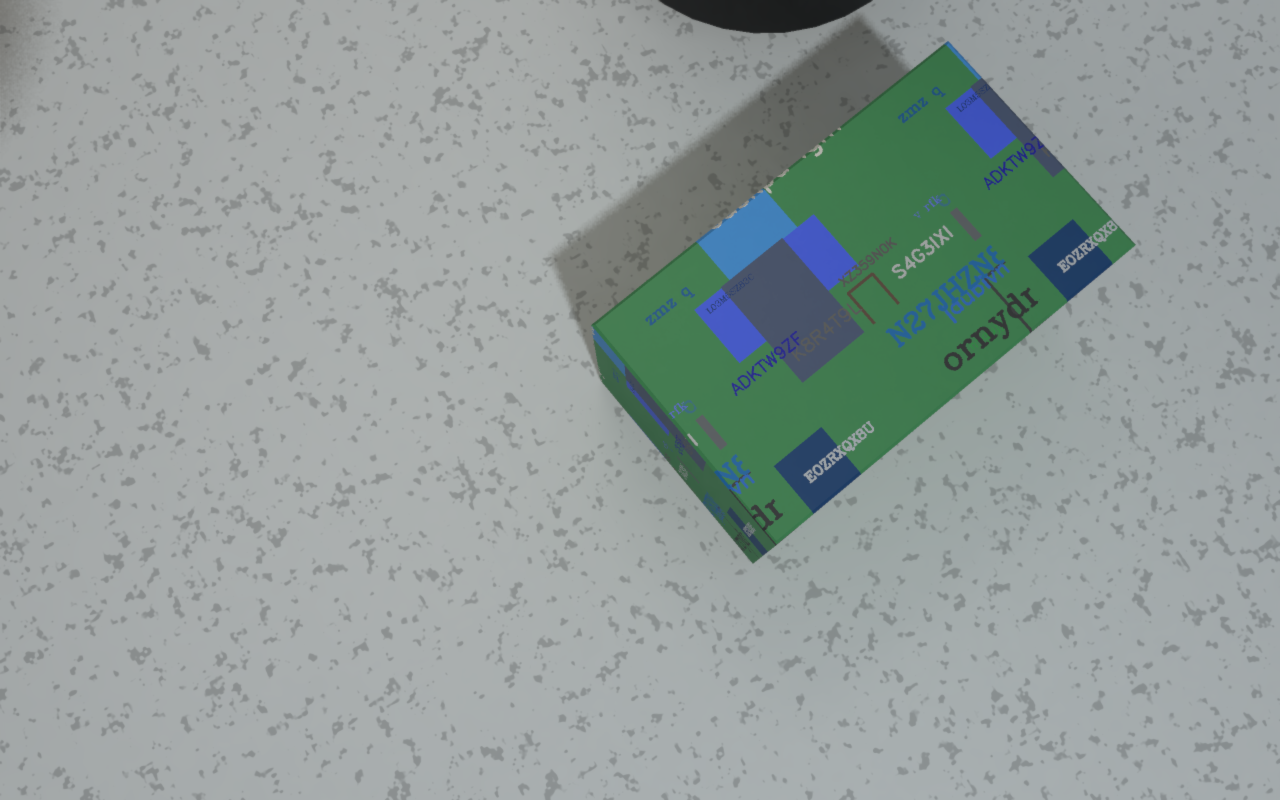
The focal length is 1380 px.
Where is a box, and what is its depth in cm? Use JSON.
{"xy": [852, 299], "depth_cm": 33.9}
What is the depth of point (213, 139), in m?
0.424
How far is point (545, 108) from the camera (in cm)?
42.5
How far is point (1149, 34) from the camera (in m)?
0.429
